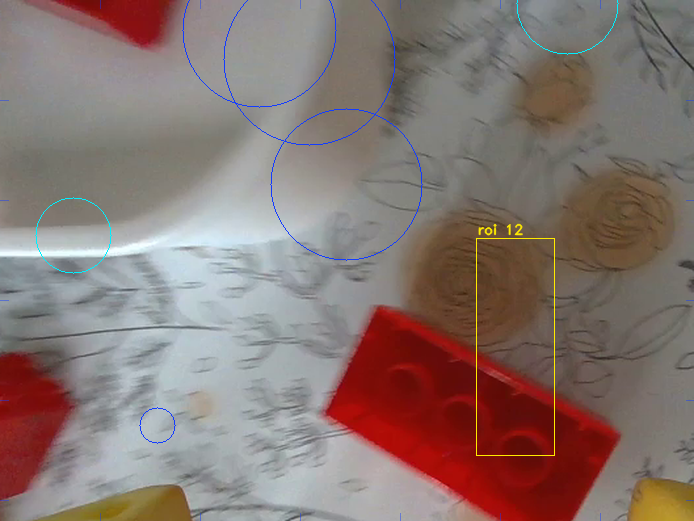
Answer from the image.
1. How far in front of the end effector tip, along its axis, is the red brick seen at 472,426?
2.9 cm
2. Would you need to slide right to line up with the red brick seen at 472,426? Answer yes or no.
yes
